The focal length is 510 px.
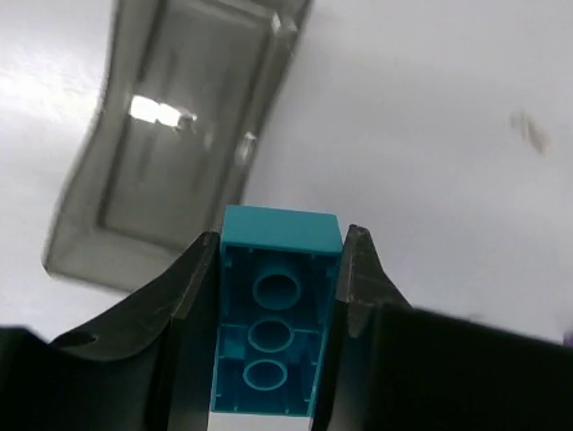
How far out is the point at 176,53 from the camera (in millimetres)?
272

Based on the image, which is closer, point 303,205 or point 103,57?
point 103,57

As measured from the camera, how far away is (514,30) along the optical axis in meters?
0.296

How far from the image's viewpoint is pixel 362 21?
283 mm

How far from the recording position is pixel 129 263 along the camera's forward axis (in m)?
0.294

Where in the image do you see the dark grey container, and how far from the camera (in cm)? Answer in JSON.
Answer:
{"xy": [186, 121], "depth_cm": 28.0}

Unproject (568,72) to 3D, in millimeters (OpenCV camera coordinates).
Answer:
(172, -87, 307)

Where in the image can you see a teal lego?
[276,314]

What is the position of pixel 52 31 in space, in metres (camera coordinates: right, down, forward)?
(-0.127, -0.099, 0.262)

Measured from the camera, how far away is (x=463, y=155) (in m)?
0.309

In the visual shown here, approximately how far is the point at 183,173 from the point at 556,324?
264 millimetres

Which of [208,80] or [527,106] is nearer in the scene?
[208,80]

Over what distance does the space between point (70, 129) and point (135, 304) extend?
21.7cm

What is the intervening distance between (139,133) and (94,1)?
0.242ft

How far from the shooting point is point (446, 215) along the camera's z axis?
31.6cm

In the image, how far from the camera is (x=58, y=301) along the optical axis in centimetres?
29.4

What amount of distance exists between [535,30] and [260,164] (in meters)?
0.182

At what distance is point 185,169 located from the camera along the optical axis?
0.286m

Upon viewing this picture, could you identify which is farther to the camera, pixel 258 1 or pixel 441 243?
pixel 441 243
